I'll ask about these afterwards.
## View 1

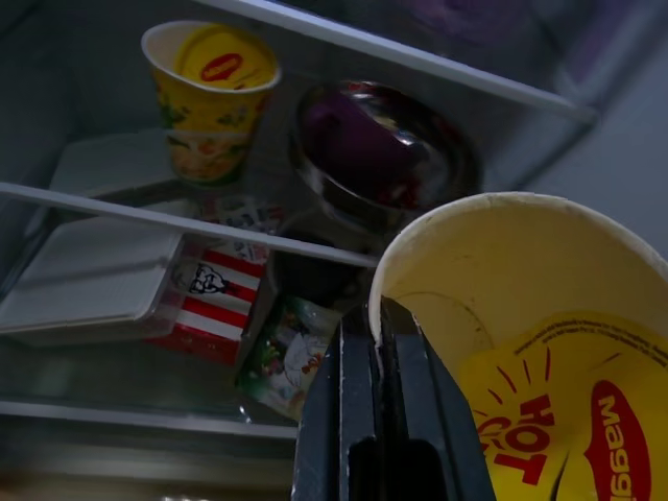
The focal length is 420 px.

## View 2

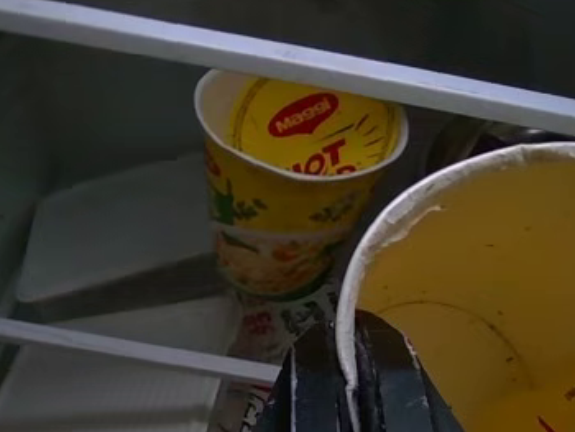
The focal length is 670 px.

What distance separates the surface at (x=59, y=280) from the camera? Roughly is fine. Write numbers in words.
fifty-one centimetres
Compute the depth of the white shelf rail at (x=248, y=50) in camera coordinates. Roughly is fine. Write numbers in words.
nineteen centimetres
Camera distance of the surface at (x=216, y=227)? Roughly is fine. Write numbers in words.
thirty-three centimetres
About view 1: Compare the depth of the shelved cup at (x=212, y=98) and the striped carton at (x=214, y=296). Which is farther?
the striped carton
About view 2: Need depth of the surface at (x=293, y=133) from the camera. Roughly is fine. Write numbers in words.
thirty-one centimetres
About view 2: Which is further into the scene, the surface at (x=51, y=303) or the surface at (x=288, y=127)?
the surface at (x=51, y=303)
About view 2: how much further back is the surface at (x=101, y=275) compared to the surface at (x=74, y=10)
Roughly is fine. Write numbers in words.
thirty-two centimetres
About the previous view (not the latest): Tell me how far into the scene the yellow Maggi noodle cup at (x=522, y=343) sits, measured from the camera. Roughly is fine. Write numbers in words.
fourteen centimetres
